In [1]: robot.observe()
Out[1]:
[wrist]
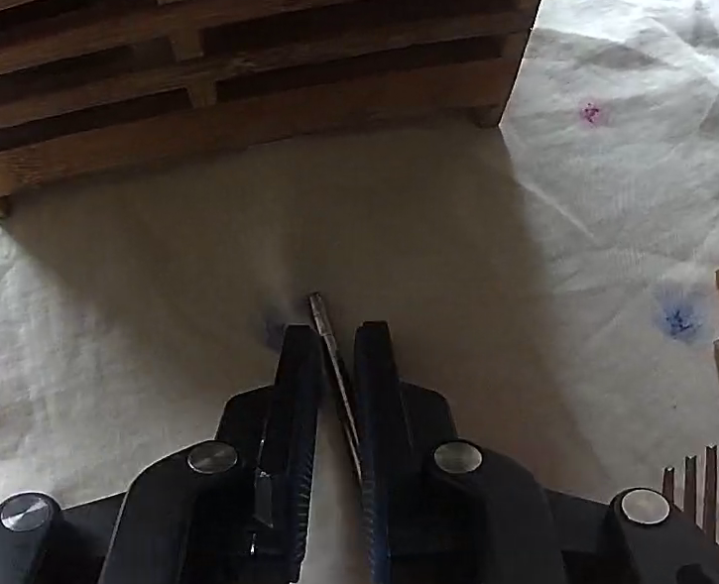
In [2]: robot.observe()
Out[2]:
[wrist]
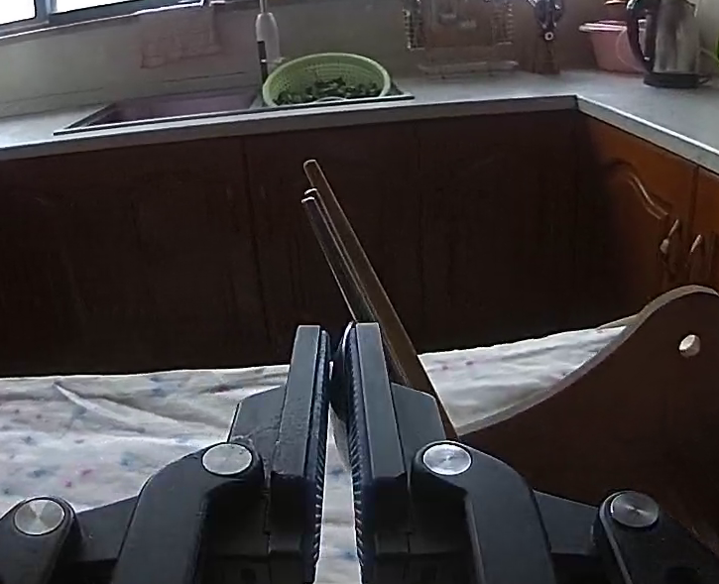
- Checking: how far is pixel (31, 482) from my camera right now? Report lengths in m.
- 0.34 metres.
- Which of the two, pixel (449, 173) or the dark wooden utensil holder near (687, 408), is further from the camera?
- Pixel (449, 173).
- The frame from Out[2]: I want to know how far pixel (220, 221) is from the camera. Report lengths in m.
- 1.27 metres.
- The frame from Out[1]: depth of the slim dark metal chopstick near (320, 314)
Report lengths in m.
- 0.13 metres.
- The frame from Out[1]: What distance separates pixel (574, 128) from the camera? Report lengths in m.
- 0.15 metres.
